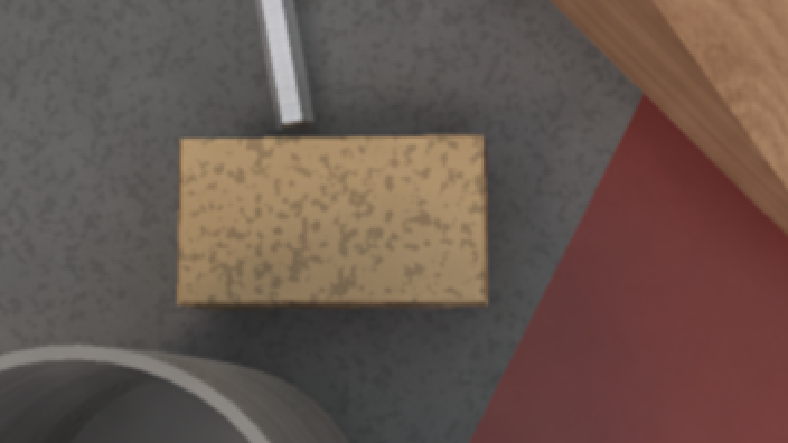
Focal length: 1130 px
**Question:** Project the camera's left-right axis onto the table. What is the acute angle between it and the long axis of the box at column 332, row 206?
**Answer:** 0°

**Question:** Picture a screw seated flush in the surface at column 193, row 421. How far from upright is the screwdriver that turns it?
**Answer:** 0°

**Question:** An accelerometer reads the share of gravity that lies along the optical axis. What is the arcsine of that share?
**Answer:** 80°

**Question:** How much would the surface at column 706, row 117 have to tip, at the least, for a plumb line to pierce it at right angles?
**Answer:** 90°

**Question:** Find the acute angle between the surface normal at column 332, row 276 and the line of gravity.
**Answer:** 0°

